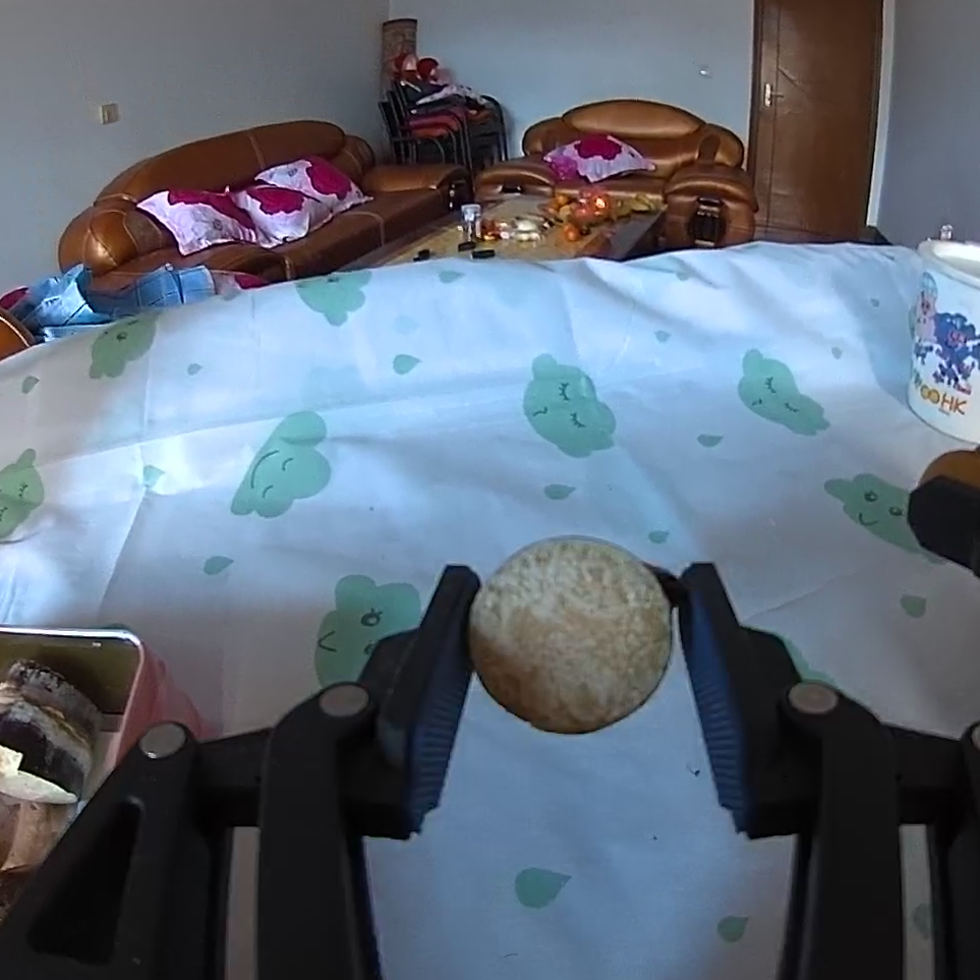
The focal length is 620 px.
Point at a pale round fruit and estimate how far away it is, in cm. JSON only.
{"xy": [571, 621], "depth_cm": 9.8}
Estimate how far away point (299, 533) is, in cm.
24.0
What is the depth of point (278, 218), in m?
2.21
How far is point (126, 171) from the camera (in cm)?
199.3
